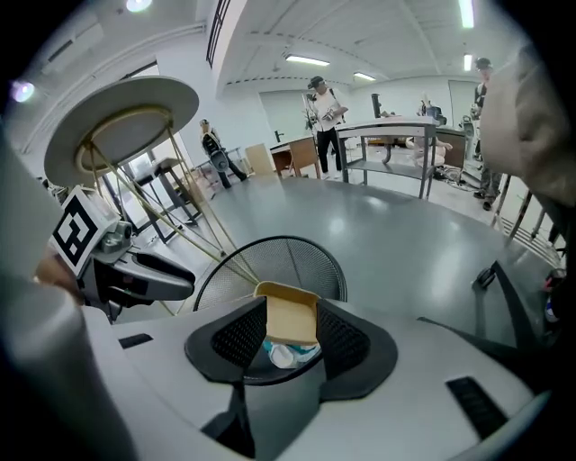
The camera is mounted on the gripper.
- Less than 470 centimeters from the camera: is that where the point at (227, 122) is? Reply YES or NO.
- YES
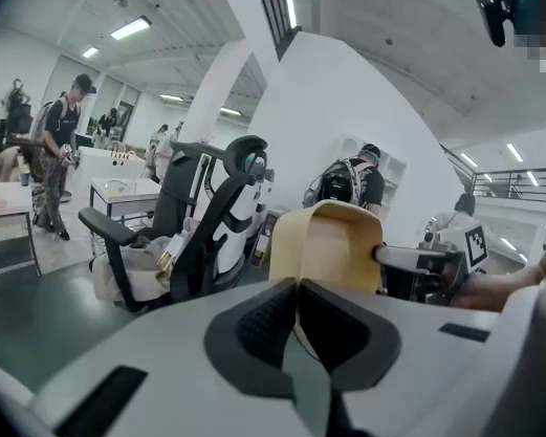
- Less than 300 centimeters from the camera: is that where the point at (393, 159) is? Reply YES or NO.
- YES
